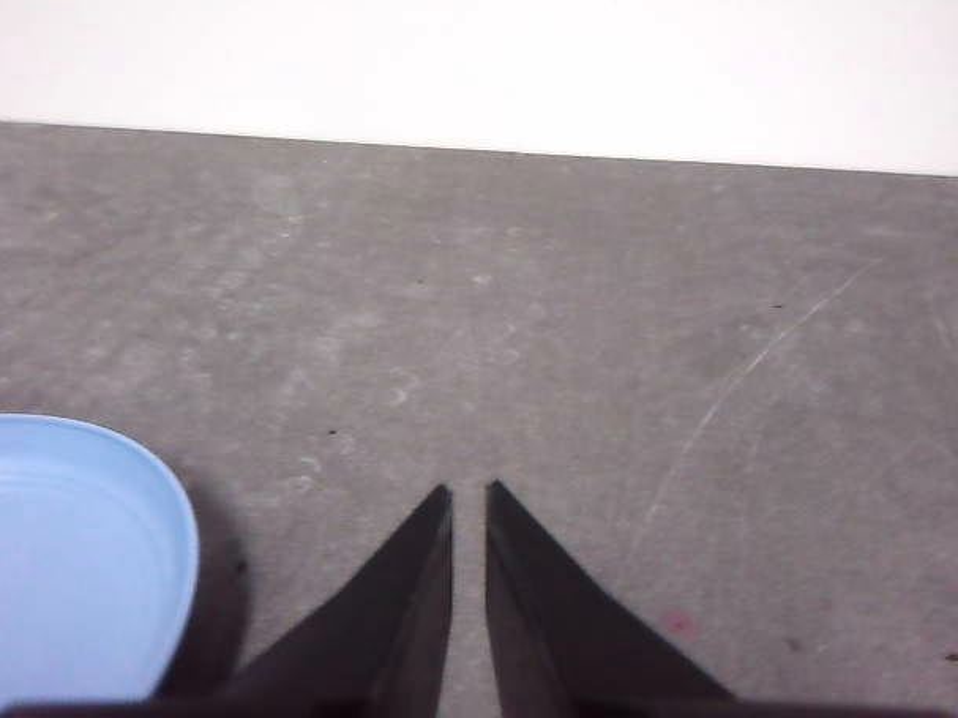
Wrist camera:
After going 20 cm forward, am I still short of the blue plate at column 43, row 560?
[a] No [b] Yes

[a] No

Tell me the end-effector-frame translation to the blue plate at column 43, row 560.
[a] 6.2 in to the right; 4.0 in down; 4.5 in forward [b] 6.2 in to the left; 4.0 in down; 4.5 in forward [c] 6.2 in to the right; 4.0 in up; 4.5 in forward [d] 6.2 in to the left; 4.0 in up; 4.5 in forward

[b] 6.2 in to the left; 4.0 in down; 4.5 in forward

